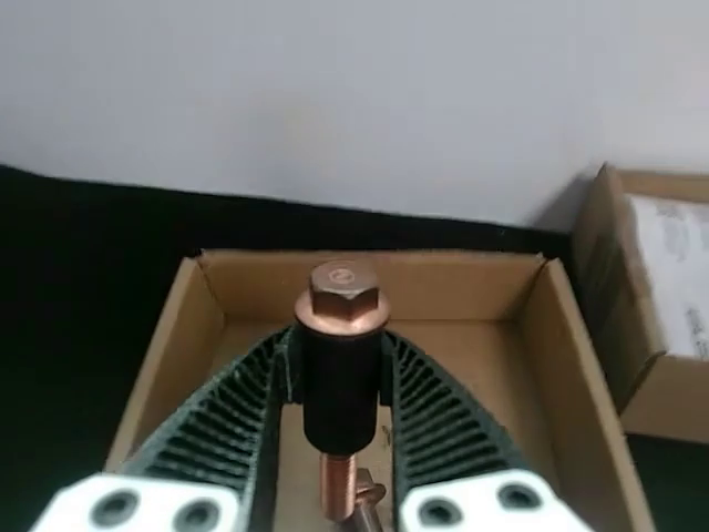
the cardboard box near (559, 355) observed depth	19.4 centimetres.
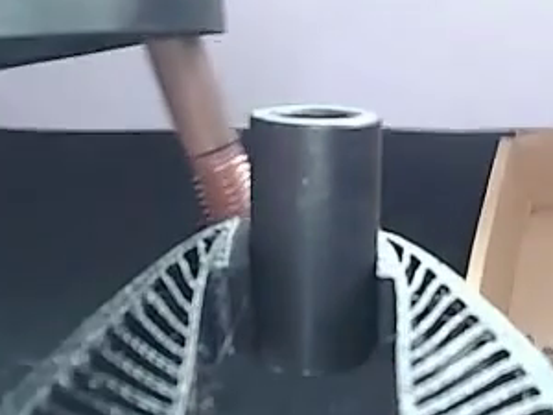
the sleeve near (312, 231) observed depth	12.3 centimetres.
